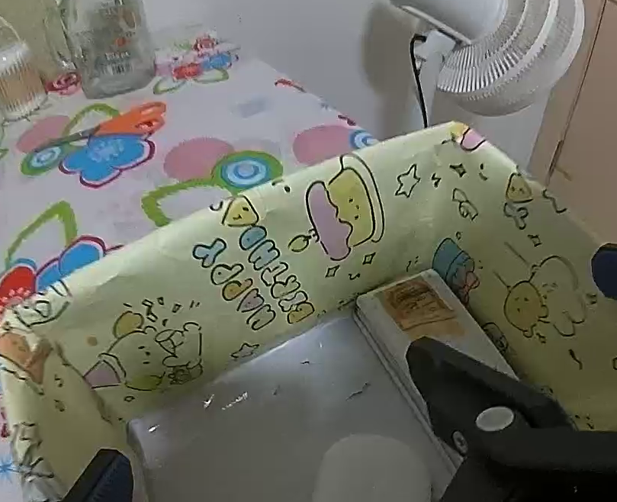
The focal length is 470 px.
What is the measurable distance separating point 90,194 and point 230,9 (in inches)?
15.39

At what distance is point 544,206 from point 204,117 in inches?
11.79

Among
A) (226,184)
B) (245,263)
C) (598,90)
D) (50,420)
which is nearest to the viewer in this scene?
(50,420)

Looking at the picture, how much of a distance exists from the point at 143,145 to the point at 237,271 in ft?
0.792

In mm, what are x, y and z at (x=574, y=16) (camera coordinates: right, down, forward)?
(347, -326, 494)

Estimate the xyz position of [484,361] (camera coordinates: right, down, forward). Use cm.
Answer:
(7.7, 4.6, 19.0)

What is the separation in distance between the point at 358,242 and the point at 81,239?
0.648ft

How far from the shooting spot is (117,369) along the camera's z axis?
163mm

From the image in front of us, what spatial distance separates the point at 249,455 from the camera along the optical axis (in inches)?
7.30

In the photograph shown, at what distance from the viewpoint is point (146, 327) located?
15.9 cm

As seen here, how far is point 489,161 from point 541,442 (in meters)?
0.136

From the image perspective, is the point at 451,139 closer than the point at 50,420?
No

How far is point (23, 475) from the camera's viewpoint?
92 mm

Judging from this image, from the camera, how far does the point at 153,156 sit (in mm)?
348

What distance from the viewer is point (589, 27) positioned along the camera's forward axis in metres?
0.866

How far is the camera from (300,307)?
7.88 inches

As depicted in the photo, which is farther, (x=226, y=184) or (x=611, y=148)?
(x=611, y=148)

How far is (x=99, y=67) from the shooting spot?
0.400 metres

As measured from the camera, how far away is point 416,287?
0.217m

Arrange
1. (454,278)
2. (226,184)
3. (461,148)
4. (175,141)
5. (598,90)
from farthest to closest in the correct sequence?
(598,90) > (175,141) > (226,184) > (454,278) > (461,148)

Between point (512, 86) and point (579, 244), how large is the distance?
0.499 m

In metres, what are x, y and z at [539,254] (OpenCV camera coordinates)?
(0.089, -0.001, 0.166)

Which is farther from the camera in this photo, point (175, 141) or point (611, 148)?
point (611, 148)
